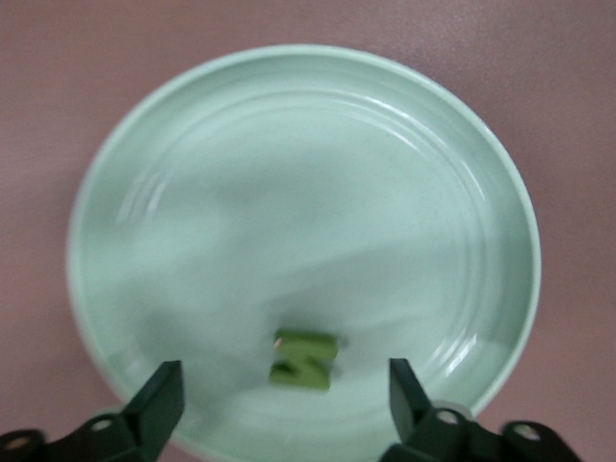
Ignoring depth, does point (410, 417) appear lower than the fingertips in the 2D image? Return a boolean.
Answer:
True
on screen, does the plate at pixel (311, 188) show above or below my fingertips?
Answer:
Above
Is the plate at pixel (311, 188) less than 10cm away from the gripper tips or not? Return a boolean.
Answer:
True
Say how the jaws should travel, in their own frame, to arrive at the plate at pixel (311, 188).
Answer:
Right by 1.1cm, then up by 7.9cm, then forward by 1.1cm
